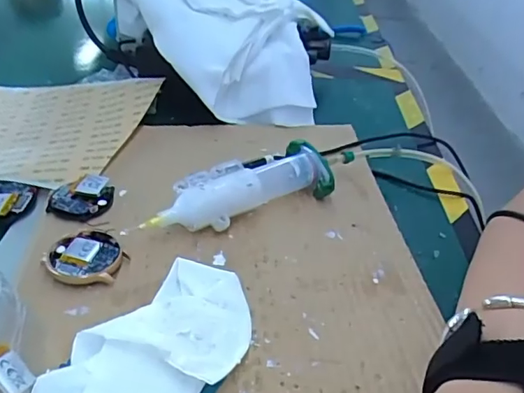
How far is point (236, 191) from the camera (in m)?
0.352
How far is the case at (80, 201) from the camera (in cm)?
36.9
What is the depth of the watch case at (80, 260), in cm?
31.9
